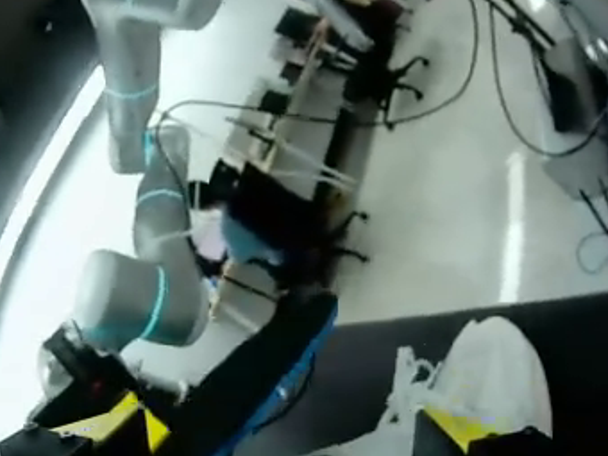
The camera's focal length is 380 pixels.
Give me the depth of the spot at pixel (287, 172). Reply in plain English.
The spot at pixel (287, 172) sits 345.9 cm from the camera.
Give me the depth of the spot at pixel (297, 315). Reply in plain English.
The spot at pixel (297, 315) sits 19.7 cm from the camera.
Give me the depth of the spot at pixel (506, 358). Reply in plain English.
The spot at pixel (506, 358) sits 24.2 cm from the camera.
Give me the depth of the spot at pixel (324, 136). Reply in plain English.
The spot at pixel (324, 136) sits 413.9 cm from the camera.
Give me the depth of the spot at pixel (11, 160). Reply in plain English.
The spot at pixel (11, 160) sits 249.2 cm from the camera.
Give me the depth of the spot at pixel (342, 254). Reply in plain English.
The spot at pixel (342, 254) sits 280.6 cm from the camera.
